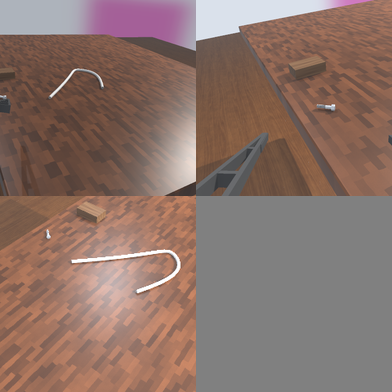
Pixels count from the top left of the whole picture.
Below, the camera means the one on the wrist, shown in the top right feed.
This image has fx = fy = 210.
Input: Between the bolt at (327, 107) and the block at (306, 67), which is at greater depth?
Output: the block
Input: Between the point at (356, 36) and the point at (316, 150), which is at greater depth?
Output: the point at (356, 36)
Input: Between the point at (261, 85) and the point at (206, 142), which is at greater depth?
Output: the point at (261, 85)
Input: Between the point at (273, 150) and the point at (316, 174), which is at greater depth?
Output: the point at (273, 150)
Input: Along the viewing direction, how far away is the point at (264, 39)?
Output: 631 mm
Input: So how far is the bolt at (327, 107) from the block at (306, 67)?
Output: 114 mm
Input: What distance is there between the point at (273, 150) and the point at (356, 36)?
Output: 1083 mm
